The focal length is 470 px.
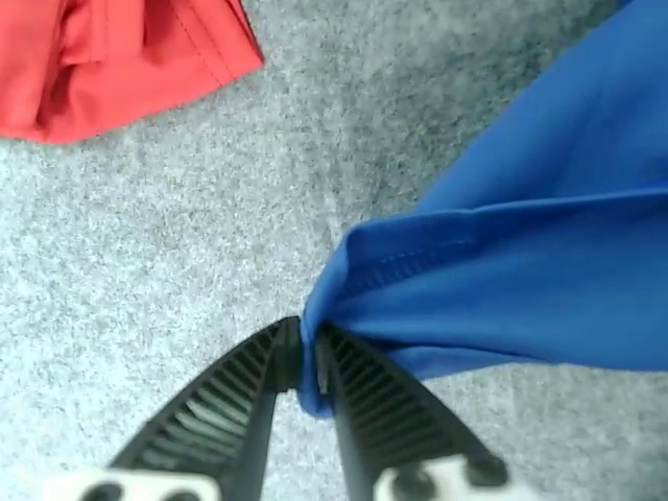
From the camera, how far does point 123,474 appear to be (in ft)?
0.25

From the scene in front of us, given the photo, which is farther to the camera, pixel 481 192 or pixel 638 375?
pixel 638 375

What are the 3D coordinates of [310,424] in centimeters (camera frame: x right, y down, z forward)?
(-0.9, 7.1, 19.5)

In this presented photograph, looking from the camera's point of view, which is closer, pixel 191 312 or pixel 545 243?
pixel 545 243

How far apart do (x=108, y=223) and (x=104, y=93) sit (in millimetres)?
52

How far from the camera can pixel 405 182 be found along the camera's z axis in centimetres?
16.5

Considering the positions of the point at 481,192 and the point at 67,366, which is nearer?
the point at 481,192

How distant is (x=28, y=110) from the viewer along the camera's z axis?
0.16 meters

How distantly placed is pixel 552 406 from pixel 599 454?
26mm

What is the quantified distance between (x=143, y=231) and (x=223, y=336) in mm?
53

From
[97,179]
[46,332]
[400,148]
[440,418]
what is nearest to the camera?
[440,418]

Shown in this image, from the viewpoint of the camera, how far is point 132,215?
187mm

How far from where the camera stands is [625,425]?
171 mm

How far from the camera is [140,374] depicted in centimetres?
20.3

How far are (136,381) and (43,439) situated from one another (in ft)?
0.20

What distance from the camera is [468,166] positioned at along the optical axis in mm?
143

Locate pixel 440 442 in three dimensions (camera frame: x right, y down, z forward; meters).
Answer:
(0.019, 0.034, 0.084)

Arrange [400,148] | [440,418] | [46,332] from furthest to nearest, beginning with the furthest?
[46,332] > [400,148] > [440,418]

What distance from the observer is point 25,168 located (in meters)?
0.19

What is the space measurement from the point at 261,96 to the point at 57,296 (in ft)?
0.40

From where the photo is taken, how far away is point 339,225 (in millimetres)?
173

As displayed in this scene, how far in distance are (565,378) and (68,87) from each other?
204mm

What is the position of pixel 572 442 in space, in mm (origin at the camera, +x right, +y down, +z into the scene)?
(89, 71, 176)
